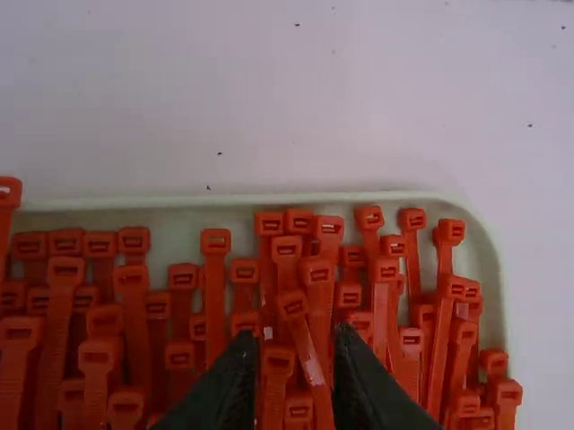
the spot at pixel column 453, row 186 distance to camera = 15 centimetres
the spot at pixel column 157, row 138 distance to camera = 12 centimetres
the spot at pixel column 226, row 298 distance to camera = 12 centimetres
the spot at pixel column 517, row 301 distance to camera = 16 centimetres
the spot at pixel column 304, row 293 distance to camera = 11 centimetres
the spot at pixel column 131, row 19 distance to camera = 12 centimetres
